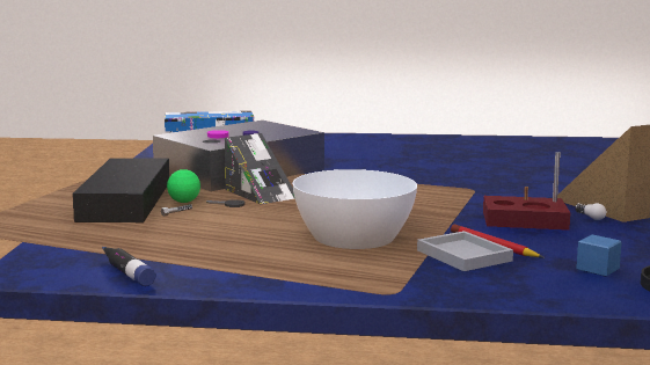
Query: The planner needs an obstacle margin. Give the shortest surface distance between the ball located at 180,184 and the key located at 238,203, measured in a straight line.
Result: ~1.3 cm.
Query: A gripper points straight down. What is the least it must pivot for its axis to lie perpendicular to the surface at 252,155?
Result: ~39°.
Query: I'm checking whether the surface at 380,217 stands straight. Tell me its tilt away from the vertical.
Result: ~17°.
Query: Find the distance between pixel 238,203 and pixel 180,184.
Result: ~7.7 cm.
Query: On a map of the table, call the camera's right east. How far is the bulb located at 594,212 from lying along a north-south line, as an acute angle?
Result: ~45°.
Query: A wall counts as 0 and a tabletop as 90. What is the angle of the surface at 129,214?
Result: ~0°.
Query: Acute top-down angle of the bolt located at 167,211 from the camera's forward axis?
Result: ~48°.
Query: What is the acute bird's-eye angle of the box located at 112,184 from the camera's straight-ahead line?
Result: ~1°.
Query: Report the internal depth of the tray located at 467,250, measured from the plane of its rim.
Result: ~0.8 cm.
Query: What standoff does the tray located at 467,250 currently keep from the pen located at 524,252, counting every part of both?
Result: ~1.1 cm.
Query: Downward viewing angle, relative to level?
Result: ~14°.
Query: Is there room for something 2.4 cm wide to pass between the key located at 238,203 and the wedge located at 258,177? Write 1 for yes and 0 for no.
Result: 0
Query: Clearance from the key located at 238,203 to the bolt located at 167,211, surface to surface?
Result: ~3.4 cm.
